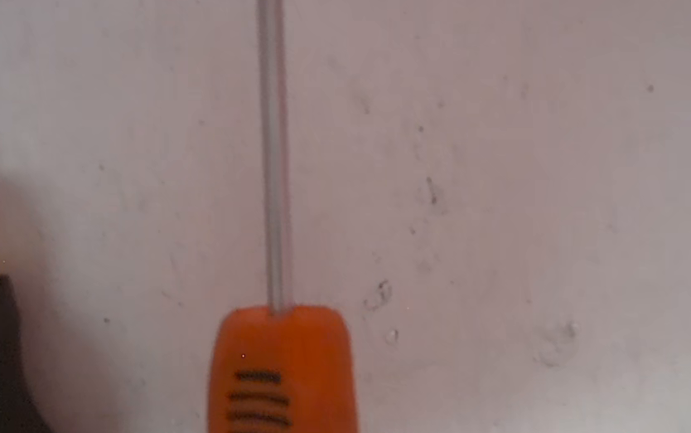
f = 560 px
Query: If I drew a straight line from pixel <242, 232> to pixel <67, 373>, how long would it be, in centimetres? Digits only.
Result: 4.2
Query: If I drew a straight line from pixel <31, 131> to pixel <190, 130>, how long would it be, in centimetres? Digits only.
Result: 2.8
Query: If I drew a straight line from pixel <629, 414> to pixel <509, 124>, how long would it be, in centimetres? Digits only.
Result: 6.4
Query: Estimate how far from the lens pixel <190, 130> is. I need it in centimetres. Digits only.
Result: 10.4
Query: Estimate how far from the lens pixel <67, 373> is. I need it in centimetres. Digits only.
Result: 10.1
